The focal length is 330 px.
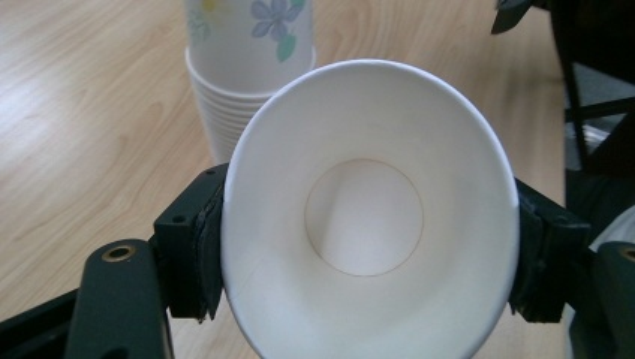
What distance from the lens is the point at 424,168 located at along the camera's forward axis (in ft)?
0.326

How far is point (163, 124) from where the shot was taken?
26.9cm

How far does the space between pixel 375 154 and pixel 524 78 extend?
338 millimetres

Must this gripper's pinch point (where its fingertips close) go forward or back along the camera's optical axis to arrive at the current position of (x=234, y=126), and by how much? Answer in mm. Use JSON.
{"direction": "forward", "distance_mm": 77}

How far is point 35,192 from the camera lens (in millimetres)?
227

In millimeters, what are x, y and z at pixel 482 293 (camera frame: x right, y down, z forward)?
(40, 27, 78)

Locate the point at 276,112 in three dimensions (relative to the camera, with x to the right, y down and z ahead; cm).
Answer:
(-1.1, -1.7, 8.3)

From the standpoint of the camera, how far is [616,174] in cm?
29.3

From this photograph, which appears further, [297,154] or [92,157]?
[92,157]

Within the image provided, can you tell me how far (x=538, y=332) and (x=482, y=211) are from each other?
189 millimetres

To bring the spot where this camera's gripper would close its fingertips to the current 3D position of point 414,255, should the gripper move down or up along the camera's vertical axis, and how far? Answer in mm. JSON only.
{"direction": "down", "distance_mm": 23}

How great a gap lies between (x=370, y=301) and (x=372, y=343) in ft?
0.049

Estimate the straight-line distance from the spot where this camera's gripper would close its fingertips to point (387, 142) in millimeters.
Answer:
20

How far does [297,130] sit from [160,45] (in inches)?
11.71

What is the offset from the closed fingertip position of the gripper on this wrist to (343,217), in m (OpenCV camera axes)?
(0.000, 0.012, 0.007)

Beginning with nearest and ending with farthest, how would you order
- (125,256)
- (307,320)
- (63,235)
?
(125,256)
(307,320)
(63,235)

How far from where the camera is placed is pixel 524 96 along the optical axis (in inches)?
13.34

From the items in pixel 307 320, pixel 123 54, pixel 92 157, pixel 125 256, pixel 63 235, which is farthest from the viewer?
pixel 123 54

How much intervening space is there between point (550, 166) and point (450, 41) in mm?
181

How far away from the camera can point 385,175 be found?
113mm

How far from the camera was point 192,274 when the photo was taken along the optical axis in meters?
0.071

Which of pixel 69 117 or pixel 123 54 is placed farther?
pixel 123 54

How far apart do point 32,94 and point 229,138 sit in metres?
0.205

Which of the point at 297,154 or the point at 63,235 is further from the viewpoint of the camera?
the point at 63,235

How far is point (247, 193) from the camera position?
0.087 m

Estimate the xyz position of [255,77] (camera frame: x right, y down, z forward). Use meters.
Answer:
(-0.031, -0.051, 0.160)

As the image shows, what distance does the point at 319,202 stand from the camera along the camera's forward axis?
12.0 cm
